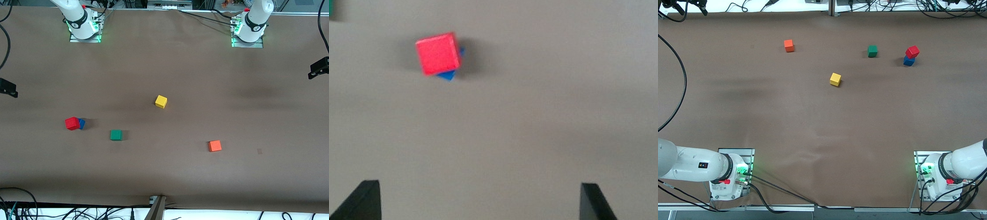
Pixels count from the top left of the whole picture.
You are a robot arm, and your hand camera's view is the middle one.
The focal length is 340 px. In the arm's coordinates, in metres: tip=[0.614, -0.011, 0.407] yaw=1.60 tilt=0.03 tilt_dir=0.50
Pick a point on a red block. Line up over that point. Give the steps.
Red block: at (437, 55)
Going straight down, the gripper lands at: (494, 67)
Offset right in the picture ≈ -0.078 m
Offset up in the picture ≈ 0.031 m
Picture right, in the arm's axes = (cos(yaw), sin(yaw)) = (cos(1.60), sin(1.60)) = (-0.029, 1.000)
Picture up, in the arm's axes = (-sin(yaw), cos(yaw)) = (-1.000, -0.029)
Move = offset right × picture right + offset up × picture up = -0.078 × (-0.029, 1.000) + 0.031 × (-1.000, -0.029) = (-0.029, -0.079) m
New position = tip + move = (0.614, -0.011) + (-0.029, -0.079) = (0.585, -0.090) m
Length of the move = √((-0.029)² + (-0.079)²) = 0.084 m
Lined up to begin with (within 0.02 m)? 0.084 ≥ 0.02, so no
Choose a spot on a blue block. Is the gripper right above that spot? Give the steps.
Blue block: at (448, 74)
Going straight down, the gripper lands at: (494, 67)
Offset right in the picture ≈ -0.069 m
Offset up in the picture ≈ -0.002 m
Picture right, in the arm's axes = (cos(yaw), sin(yaw)) = (cos(1.60), sin(1.60)) = (-0.029, 1.000)
Picture up, in the arm's axes = (-sin(yaw), cos(yaw)) = (-1.000, -0.029)
Move = offset right × picture right + offset up × picture up = -0.069 × (-0.029, 1.000) + (-0.002) × (-1.000, -0.029) = (0.004, -0.069) m
New position = tip + move = (0.614, -0.011) + (0.004, -0.069) = (0.618, -0.080) m
Length of the move = √(0.004² + (-0.069)²) = 0.069 m
Lined up (within 0.02 m)? 0.069 ≥ 0.02, so no
